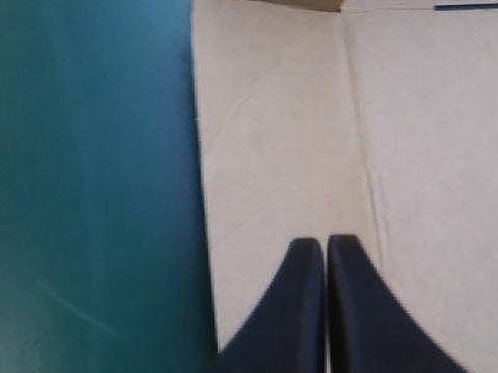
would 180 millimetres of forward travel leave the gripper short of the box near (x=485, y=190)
yes
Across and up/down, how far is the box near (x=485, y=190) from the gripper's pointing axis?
right: 99 millimetres / down: 93 millimetres
